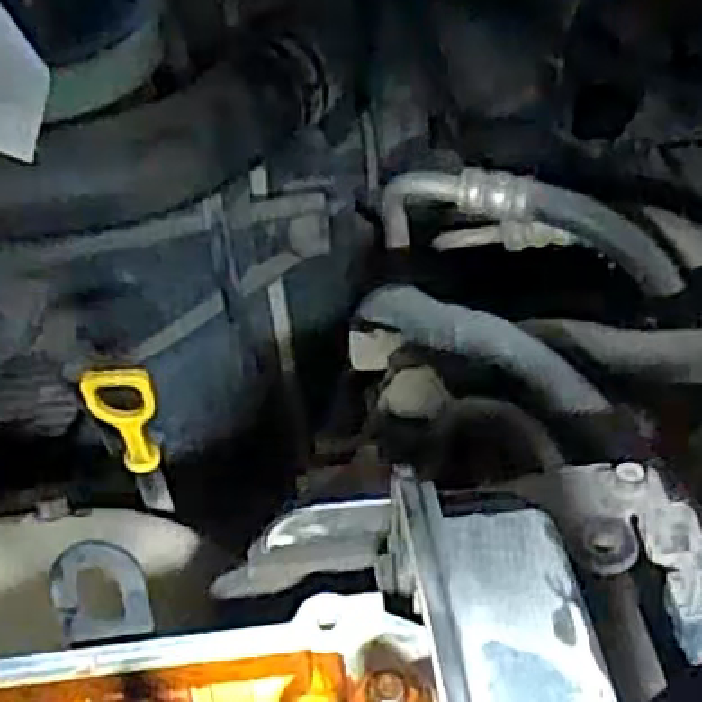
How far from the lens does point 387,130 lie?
22.21 inches

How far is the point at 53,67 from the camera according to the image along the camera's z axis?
0.399 m

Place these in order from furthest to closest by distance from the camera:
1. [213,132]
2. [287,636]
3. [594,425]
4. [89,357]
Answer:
[89,357], [213,132], [594,425], [287,636]

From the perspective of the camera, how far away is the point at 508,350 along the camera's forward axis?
436 millimetres

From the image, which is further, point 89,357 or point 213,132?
point 89,357

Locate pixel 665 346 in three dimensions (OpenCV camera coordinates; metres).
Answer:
(0.127, 0.000, 0.417)

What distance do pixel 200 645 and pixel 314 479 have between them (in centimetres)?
15.4

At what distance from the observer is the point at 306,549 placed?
358mm

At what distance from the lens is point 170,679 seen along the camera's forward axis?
0.322m

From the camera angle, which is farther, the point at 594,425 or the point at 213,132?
the point at 213,132

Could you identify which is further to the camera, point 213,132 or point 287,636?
point 213,132

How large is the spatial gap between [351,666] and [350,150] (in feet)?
1.059

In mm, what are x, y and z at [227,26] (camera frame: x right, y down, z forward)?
(-58, -148, 516)

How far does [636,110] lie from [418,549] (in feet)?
1.116

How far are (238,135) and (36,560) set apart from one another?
0.201 metres

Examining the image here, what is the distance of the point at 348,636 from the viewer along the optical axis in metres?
0.321

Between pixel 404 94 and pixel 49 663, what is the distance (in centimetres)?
35.2

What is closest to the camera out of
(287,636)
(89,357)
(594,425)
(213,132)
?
(287,636)

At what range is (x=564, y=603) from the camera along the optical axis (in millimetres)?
255

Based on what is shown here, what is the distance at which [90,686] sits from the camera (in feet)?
1.069

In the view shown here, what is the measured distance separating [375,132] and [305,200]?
0.166 feet

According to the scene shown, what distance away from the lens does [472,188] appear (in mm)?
490

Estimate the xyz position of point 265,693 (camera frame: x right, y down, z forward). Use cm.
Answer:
(-2.8, 11.3, 32.5)
